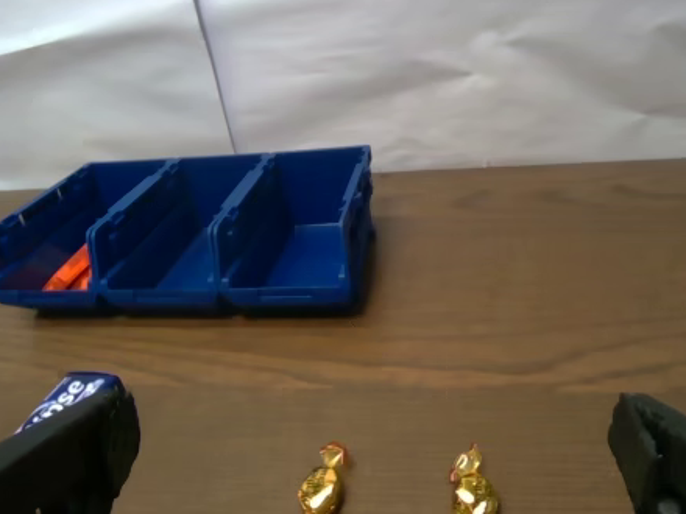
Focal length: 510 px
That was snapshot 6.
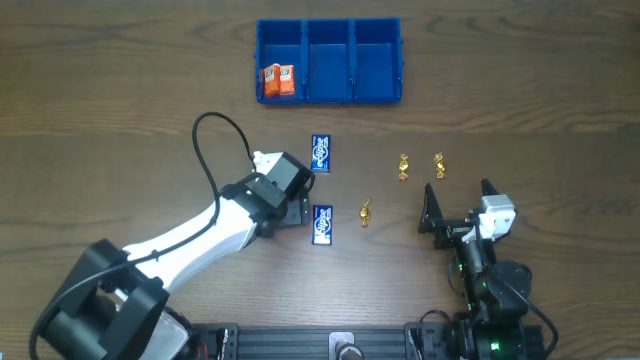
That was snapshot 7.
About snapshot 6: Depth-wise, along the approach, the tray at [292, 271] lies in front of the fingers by 304 millimetres.
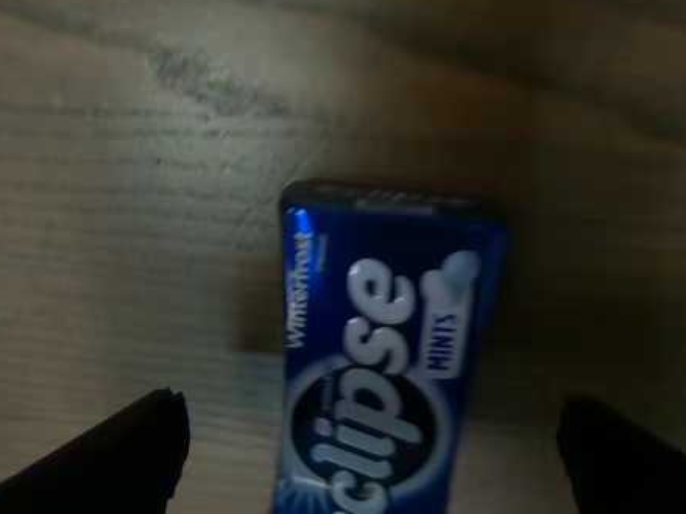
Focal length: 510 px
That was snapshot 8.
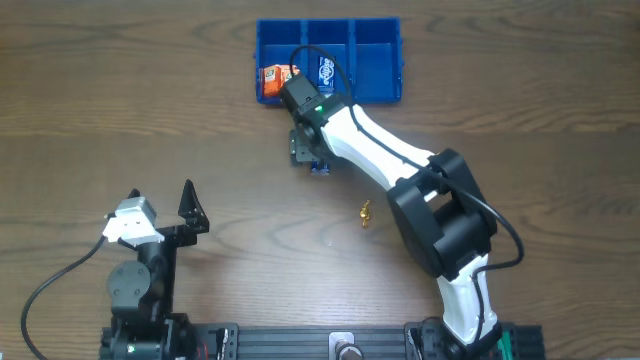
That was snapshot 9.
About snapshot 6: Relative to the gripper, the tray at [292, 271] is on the left.
